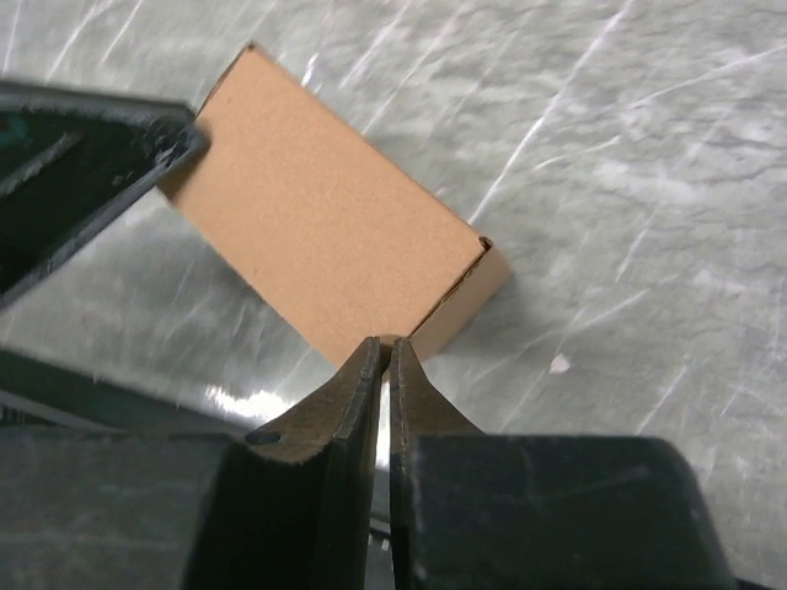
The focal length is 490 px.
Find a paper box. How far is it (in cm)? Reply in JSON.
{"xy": [326, 221], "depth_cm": 15.2}
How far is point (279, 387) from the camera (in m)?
0.258
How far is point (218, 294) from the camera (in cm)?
27.1
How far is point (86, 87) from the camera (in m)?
0.306
